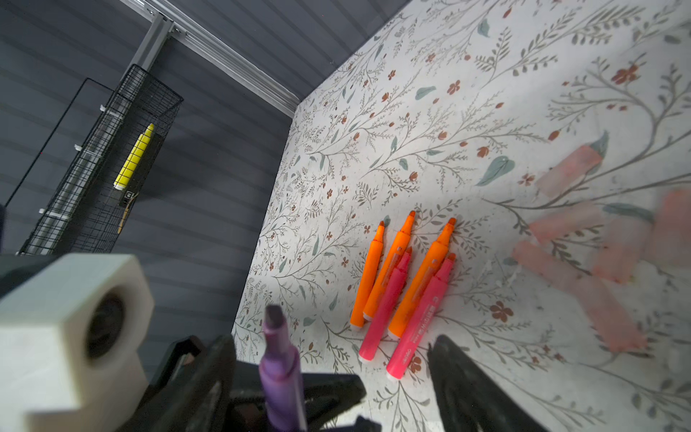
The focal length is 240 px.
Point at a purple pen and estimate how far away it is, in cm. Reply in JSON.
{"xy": [279, 365], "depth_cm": 7.4}
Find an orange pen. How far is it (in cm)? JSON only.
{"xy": [401, 239], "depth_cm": 26.2}
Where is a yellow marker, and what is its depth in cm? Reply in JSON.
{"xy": [123, 177], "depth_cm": 41.1}
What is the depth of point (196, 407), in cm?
7.0
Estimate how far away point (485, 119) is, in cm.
24.4
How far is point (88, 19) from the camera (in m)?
0.52
